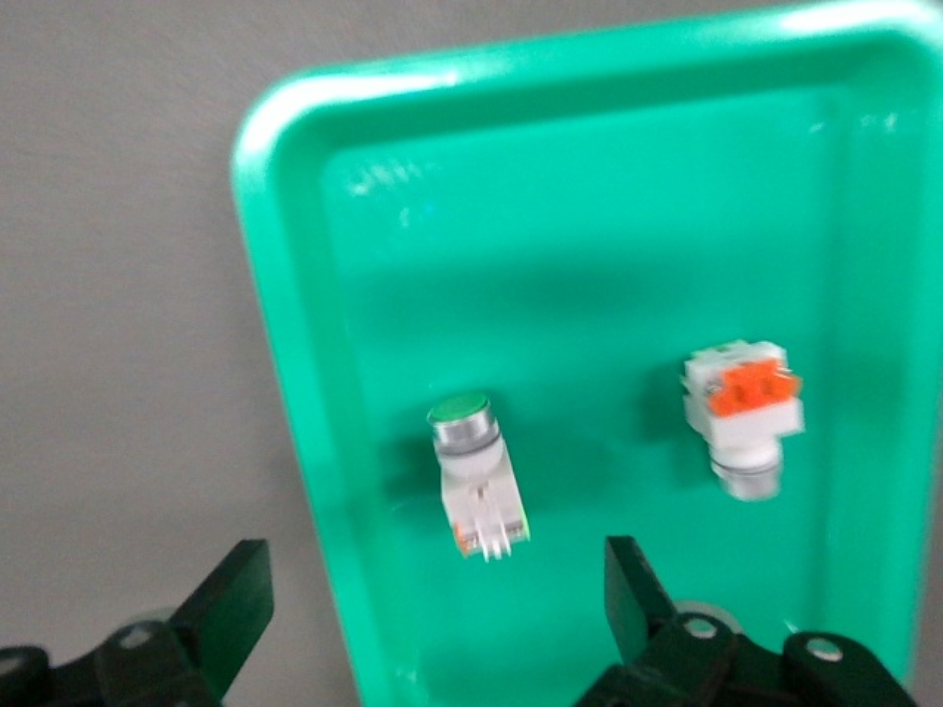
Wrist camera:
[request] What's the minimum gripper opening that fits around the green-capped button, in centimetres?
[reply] 3.0 centimeters
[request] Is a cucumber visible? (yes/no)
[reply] No
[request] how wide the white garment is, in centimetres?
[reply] No white garment visible
